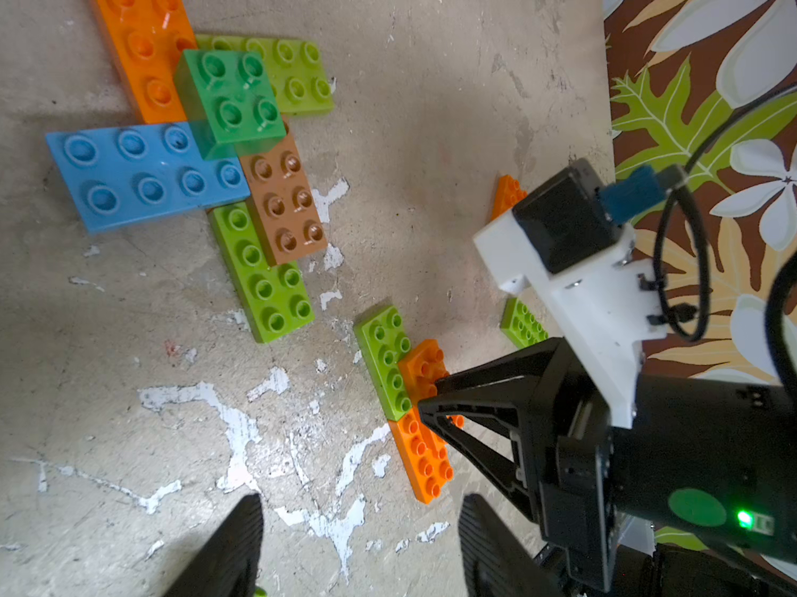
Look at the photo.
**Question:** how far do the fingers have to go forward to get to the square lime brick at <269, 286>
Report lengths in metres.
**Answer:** That'd be 0.097 metres.

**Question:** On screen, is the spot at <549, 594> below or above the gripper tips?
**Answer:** In the picture, the spot at <549, 594> is below the gripper tips.

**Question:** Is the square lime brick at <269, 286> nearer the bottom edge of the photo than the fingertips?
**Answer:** No.

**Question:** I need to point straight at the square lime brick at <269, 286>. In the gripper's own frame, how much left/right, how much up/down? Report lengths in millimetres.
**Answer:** The in-plane displacement from the gripper axis to the square lime brick at <269, 286> amounts to 47 millimetres left and 21 millimetres up.

